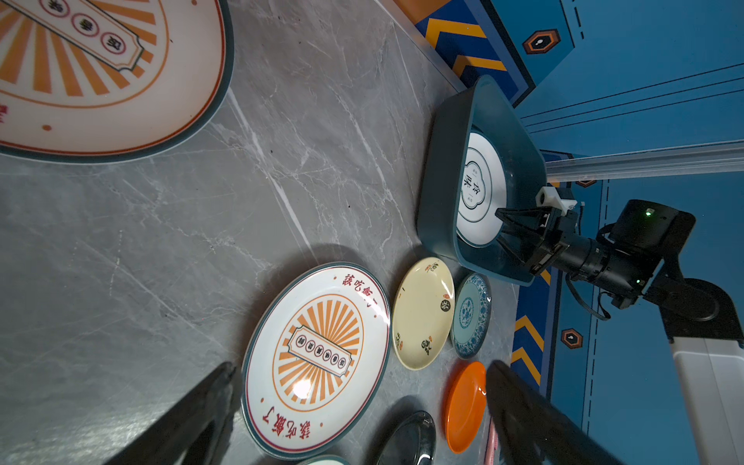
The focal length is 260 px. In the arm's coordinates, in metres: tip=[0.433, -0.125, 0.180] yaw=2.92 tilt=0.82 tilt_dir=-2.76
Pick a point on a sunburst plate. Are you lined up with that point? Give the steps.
Sunburst plate: at (101, 80)
Where the gripper would land, going straight down: (227, 288)
Error right in the picture: about -0.071 m
Error up in the picture: about 0.134 m
Picture right, in the arm's axes = (cos(yaw), sin(yaw)) = (cos(2.92), sin(2.92)) = (-0.976, 0.220)
Picture up, in the arm's axes = (-sin(yaw), cos(yaw)) = (-0.220, -0.976)
Move = error right * picture right + error up * picture up = -0.071 * (-0.976, 0.220) + 0.134 * (-0.220, -0.976) = (0.040, -0.146) m
New position = tip + move = (0.433, -0.125) + (0.040, -0.146) = (0.473, -0.271) m
Length of the move = sqrt(0.040^2 + (-0.146)^2) = 0.151 m
Lined up (within 0.02 m)? 0.151 >= 0.02, so no
